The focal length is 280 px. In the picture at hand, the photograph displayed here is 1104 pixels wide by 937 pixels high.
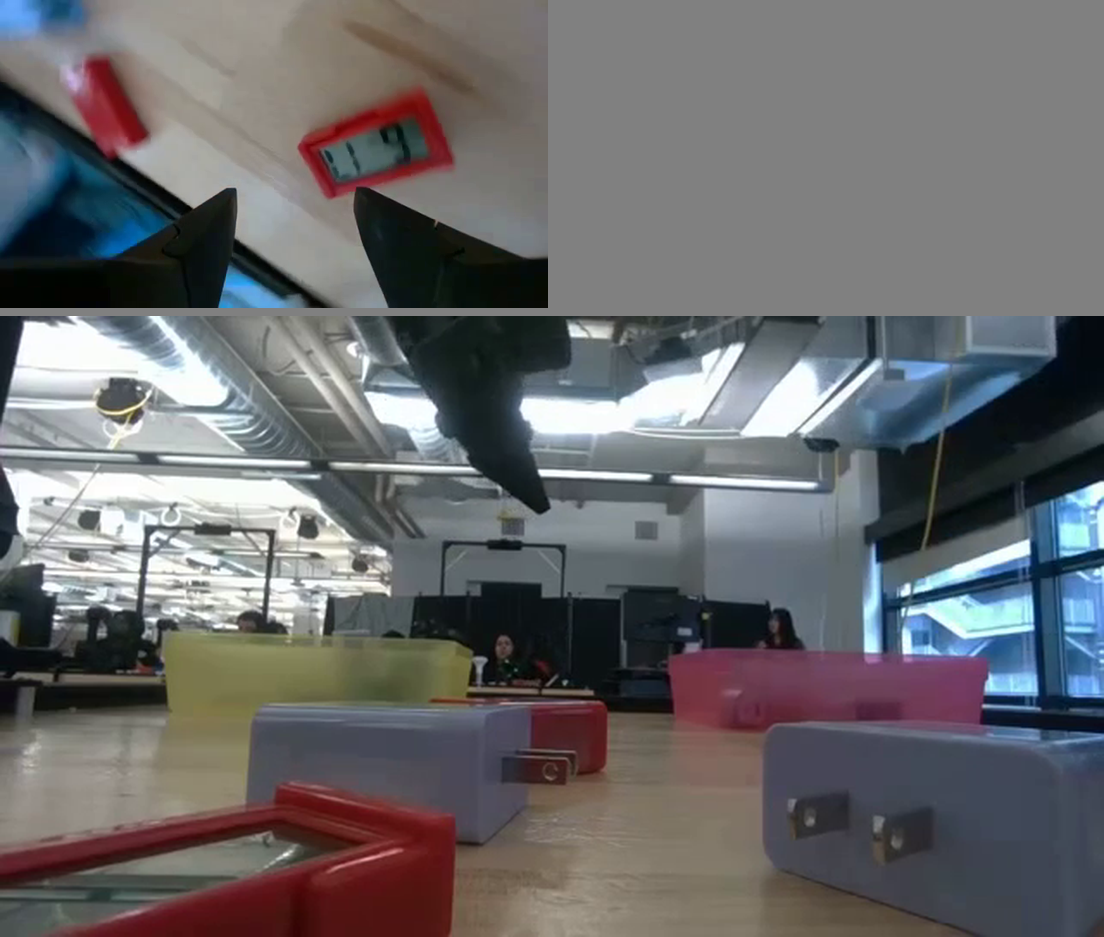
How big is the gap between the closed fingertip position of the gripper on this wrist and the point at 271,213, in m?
0.085

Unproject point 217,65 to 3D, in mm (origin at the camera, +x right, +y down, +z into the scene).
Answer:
(-30, -48, 151)

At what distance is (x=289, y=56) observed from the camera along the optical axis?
0.135 meters

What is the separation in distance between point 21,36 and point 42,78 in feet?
0.097

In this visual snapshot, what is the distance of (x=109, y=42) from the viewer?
0.561 feet

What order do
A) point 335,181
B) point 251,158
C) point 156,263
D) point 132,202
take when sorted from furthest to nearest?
point 132,202 → point 251,158 → point 335,181 → point 156,263

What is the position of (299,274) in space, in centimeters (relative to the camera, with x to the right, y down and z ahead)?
(2.0, 9.3, 21.2)

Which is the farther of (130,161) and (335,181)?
(130,161)

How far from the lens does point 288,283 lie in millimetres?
222

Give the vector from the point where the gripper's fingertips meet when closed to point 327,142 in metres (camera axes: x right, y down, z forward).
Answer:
(0.015, -0.024, 0.023)

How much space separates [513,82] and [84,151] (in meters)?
0.284

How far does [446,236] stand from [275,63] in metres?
0.105

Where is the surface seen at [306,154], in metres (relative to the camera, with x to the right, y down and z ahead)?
(0.017, 0.000, 0.138)

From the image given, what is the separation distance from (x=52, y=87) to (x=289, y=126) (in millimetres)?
191

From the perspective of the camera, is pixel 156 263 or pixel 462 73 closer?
pixel 156 263

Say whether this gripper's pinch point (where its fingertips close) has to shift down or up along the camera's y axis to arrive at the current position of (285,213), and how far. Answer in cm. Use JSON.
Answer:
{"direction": "down", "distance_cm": 2.2}

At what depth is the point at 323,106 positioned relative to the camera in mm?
141

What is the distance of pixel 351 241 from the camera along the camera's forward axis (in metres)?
0.177

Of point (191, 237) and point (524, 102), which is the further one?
point (524, 102)

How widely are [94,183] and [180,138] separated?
0.407 feet

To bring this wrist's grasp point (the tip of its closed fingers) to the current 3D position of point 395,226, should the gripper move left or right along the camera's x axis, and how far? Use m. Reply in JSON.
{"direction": "right", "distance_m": 0.024}

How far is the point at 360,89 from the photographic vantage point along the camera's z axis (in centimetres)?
13.0

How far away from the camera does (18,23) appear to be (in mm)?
154

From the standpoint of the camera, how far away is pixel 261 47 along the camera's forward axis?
137 mm

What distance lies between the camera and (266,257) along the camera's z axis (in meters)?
0.215

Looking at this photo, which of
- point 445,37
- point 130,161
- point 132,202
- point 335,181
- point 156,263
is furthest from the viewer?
point 132,202

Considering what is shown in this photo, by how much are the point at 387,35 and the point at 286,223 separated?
0.422ft
